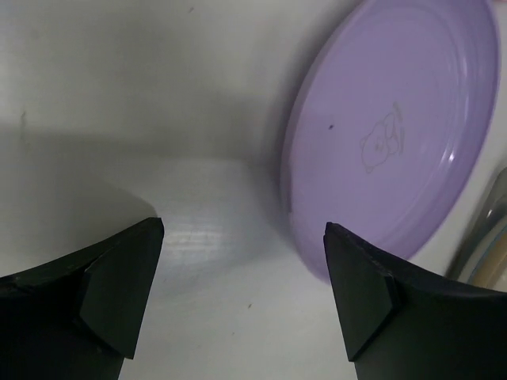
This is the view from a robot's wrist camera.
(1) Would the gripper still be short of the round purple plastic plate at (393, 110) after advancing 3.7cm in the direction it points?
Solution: yes
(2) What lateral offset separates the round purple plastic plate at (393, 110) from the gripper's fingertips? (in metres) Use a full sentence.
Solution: With respect to the gripper tips, the lateral displacement of the round purple plastic plate at (393, 110) is 0.099m right.
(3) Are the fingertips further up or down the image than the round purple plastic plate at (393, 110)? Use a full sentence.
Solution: In the image, the fingertips appear further down.
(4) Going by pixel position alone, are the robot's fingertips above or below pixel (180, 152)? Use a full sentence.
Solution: In the picture, the robot's fingertips are below pixel (180, 152).
